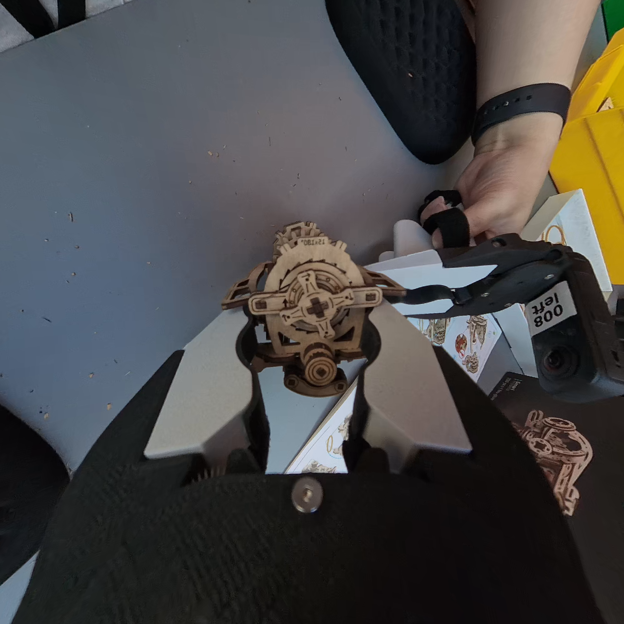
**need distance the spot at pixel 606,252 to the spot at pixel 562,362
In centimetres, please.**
35.8 centimetres

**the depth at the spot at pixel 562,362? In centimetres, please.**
17.6 centimetres

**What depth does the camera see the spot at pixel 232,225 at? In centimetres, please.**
19.5 centimetres

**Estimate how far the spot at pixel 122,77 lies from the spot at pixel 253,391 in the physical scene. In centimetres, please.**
21.6 centimetres

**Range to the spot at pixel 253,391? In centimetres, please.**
7.6 centimetres

